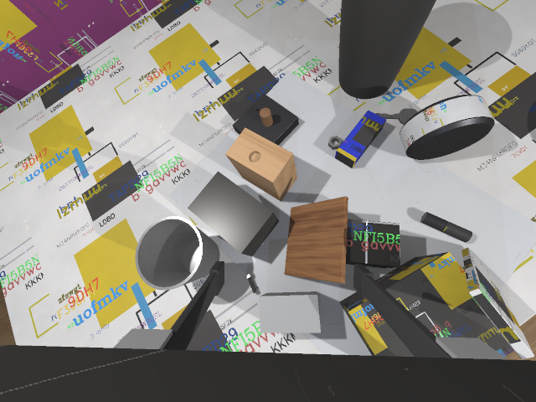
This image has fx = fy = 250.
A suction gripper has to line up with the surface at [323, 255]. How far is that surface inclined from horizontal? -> 47°
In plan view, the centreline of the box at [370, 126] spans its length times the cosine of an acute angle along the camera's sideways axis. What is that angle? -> 51°
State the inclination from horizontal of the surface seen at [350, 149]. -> 0°
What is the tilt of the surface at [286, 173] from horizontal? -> 90°
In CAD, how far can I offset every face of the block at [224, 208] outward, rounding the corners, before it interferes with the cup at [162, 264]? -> 0.01 m
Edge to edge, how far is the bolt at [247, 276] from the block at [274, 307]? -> 0.01 m
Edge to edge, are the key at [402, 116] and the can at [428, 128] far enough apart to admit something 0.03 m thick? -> No
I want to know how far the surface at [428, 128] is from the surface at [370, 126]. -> 0.07 m
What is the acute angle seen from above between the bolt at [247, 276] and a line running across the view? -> 66°
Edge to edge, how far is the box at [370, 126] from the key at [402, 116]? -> 0.01 m
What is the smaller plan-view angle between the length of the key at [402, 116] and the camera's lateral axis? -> 9°
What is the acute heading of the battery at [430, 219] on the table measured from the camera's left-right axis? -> 30°
